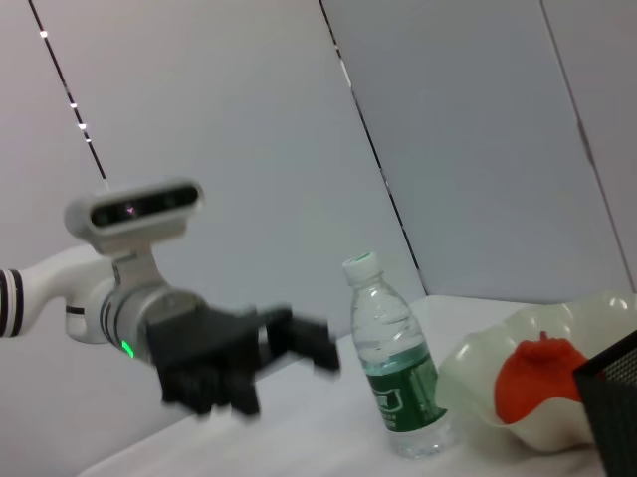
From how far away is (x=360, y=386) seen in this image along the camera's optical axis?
2.395ft

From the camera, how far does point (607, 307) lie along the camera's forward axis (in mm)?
566

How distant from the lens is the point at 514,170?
721 mm

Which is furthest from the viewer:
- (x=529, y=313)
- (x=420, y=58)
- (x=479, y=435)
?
(x=420, y=58)

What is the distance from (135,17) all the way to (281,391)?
1.870 ft

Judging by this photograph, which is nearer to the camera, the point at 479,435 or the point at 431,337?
the point at 479,435

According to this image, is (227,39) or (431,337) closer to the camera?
(431,337)

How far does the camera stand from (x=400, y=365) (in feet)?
1.644

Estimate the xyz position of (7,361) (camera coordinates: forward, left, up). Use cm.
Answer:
(81.6, 42.7, -16.3)

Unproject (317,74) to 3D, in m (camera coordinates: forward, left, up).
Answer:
(0.954, 0.014, 0.263)

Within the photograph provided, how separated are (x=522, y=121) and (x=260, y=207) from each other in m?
0.411

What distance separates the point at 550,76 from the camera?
62.4cm

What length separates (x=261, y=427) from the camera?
0.720 meters

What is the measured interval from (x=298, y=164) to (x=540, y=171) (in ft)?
1.271

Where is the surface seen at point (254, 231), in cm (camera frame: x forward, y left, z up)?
(92.2, 10.9, 1.4)

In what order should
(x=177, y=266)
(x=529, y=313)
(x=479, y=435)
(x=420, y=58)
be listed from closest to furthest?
(x=479, y=435), (x=529, y=313), (x=420, y=58), (x=177, y=266)

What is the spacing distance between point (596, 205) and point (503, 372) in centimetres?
25.0

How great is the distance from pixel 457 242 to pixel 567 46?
347 millimetres

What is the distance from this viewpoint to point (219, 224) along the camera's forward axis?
0.906 metres

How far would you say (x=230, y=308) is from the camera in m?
0.912

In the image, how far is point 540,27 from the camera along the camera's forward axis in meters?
0.613

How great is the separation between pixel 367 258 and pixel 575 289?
13.05 inches

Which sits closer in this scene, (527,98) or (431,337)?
(527,98)
